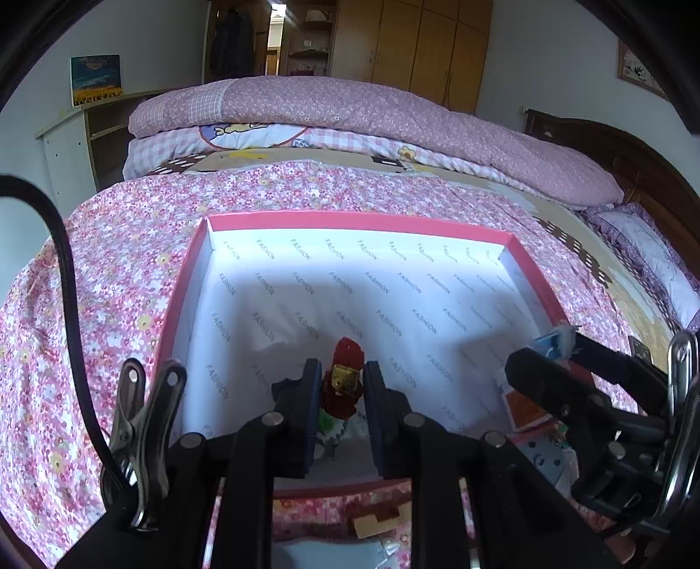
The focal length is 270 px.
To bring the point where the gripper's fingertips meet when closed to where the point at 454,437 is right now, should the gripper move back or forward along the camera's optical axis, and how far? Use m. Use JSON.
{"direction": "back", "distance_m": 0.062}

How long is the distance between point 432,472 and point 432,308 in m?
0.14

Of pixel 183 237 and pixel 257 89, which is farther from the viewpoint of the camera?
pixel 257 89

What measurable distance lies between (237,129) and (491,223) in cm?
60.0

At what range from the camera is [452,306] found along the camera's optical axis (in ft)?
0.63

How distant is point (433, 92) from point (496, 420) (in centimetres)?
309.0

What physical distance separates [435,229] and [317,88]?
592mm

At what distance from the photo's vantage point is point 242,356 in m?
0.15

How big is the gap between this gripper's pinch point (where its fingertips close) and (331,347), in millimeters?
29

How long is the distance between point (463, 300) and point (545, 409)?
131 mm

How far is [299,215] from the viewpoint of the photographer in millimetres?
193

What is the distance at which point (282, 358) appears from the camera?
0.15m

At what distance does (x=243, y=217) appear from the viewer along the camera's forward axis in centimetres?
18.3

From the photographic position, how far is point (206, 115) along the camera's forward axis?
482mm

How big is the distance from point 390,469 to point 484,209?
0.49 metres

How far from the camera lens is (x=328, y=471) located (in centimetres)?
11.3

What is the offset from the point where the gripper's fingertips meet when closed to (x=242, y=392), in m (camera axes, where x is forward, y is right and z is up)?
(0.002, -0.052, -0.016)

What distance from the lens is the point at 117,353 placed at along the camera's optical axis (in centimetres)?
12.8

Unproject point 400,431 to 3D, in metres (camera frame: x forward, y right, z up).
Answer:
(0.075, 0.019, -0.041)

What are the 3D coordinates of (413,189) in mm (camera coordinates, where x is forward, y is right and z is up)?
(405, 124, 181)

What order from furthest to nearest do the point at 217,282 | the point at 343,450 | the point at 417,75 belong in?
1. the point at 417,75
2. the point at 217,282
3. the point at 343,450

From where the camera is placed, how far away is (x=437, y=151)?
0.62 meters

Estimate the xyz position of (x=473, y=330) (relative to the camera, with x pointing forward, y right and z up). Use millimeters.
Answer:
(182, 101, -23)

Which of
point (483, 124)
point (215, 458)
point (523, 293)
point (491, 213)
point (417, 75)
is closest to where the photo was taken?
point (215, 458)

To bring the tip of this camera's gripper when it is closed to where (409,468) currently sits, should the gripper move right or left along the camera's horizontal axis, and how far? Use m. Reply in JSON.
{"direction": "right", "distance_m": 0.021}

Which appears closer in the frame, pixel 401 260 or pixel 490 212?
pixel 401 260
